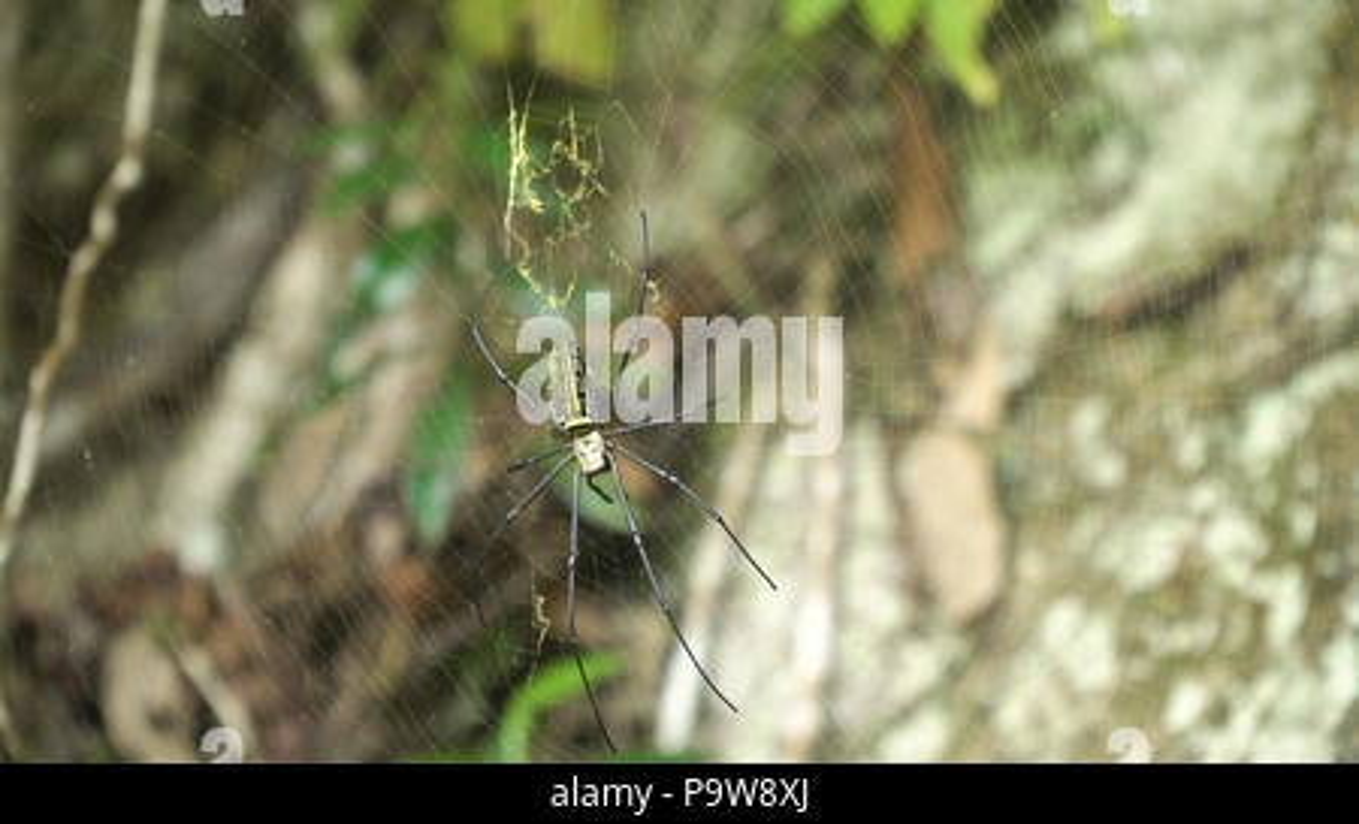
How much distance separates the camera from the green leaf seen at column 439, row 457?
58.2 cm
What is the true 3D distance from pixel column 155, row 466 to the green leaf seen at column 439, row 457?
14.0 cm
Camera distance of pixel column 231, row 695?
62.3 cm
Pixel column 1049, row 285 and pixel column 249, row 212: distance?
34.2 cm
